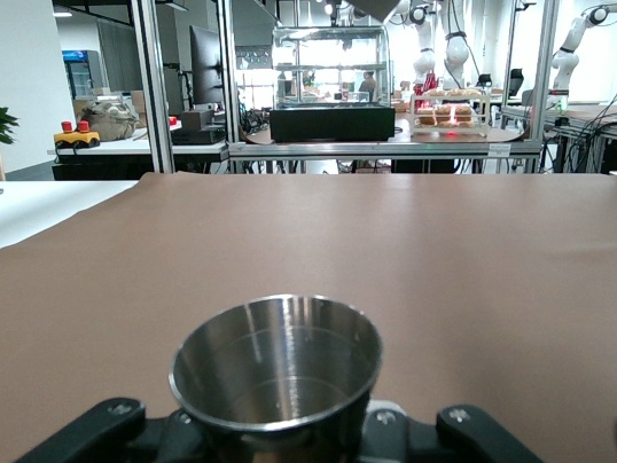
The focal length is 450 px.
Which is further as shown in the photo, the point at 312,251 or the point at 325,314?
the point at 312,251

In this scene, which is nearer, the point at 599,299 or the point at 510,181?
the point at 599,299

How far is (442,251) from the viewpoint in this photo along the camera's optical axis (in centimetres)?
60.1

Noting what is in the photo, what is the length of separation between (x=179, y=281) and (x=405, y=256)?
0.291 meters

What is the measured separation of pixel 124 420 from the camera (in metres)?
0.123

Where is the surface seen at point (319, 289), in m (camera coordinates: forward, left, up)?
(0.508, -0.013, -0.066)

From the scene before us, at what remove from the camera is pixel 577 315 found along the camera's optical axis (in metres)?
0.426

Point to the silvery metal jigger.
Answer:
(274,390)

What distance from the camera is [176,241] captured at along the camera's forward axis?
680mm

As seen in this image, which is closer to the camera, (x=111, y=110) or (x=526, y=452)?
(x=526, y=452)

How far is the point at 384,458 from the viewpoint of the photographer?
11.0 cm

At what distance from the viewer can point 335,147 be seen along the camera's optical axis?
164.3 cm

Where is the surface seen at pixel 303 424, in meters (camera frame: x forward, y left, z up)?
(0.105, 0.001, -0.046)

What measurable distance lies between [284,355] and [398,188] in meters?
0.819

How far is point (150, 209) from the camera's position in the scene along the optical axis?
2.801 ft

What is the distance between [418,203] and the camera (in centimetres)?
83.2

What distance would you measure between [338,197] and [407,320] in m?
0.480

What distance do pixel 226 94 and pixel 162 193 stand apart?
82.9cm
